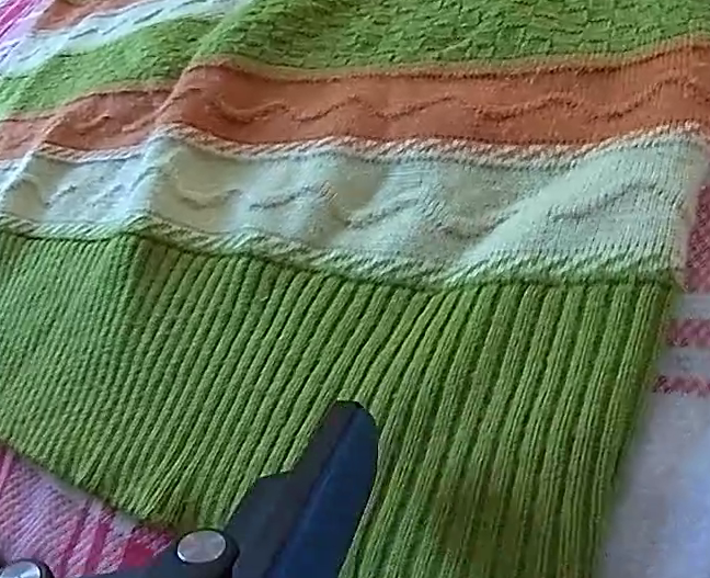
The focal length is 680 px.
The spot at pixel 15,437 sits 19.3 centimetres from the camera.
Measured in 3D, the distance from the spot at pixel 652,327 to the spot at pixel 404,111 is 9.9 centimetres.
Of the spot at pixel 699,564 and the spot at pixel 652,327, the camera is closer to the spot at pixel 699,564.
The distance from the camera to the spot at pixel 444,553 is 12.2 centimetres.
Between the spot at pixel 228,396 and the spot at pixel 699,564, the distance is 11.4 centimetres.
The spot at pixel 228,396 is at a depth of 16.7 centimetres.
